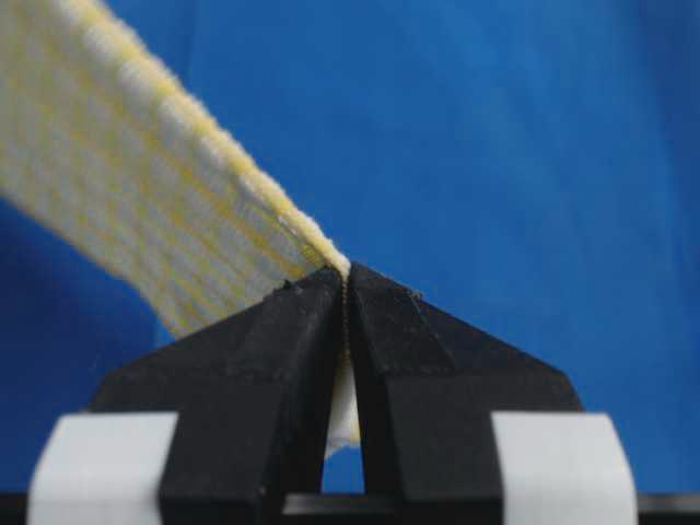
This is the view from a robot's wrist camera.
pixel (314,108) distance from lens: 0.369 metres
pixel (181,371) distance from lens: 0.092 metres
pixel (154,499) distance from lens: 0.068 metres
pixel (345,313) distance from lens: 0.157 metres
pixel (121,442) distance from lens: 0.074 metres
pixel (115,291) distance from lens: 0.298 metres
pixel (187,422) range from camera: 0.078 metres
